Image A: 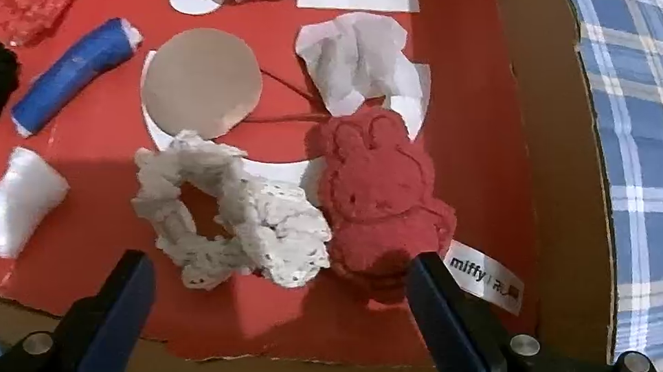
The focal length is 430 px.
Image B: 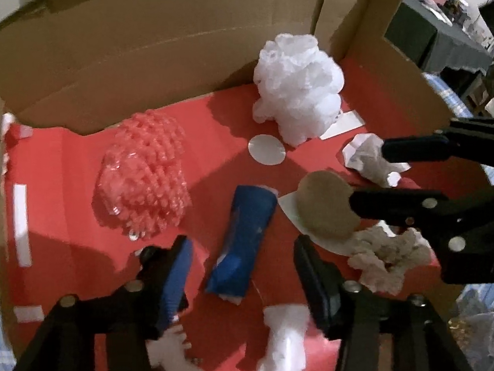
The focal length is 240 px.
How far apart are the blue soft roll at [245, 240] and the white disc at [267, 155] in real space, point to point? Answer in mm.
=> 79 mm
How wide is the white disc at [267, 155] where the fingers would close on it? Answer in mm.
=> 31 mm
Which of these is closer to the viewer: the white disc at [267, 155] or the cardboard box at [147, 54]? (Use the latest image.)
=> the cardboard box
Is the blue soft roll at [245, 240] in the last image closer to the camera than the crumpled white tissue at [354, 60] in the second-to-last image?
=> yes
